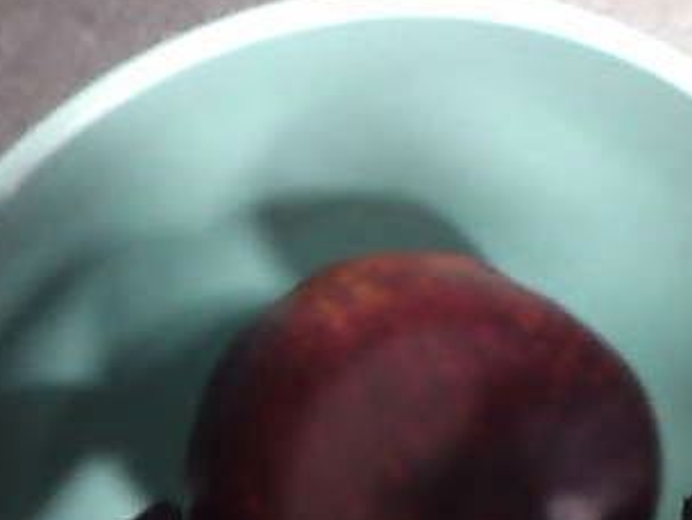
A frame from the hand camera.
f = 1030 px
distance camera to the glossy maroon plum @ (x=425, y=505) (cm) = 9.7
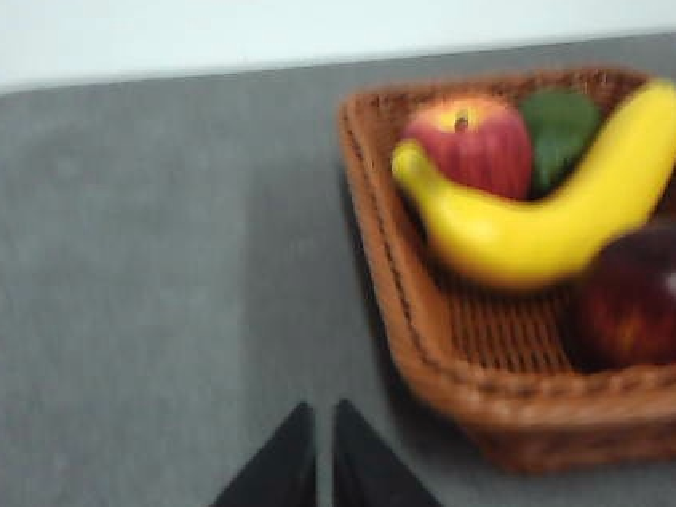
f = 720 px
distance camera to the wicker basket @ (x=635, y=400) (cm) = 21.0
